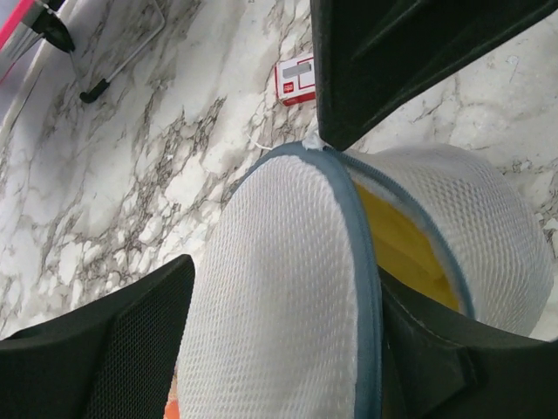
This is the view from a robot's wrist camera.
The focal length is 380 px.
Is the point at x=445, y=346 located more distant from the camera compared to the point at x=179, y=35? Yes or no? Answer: no
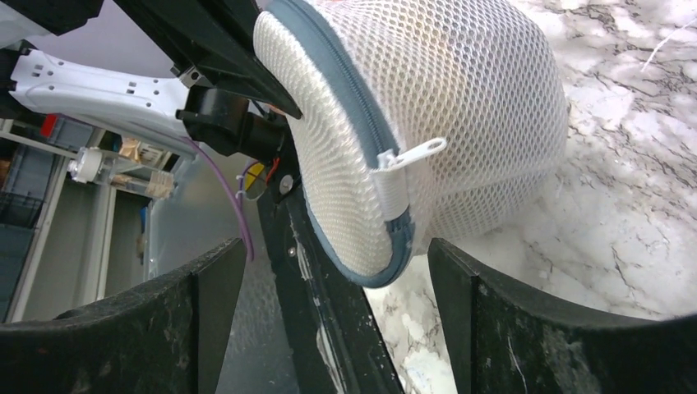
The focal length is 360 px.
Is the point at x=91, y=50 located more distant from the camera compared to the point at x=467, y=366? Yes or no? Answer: yes
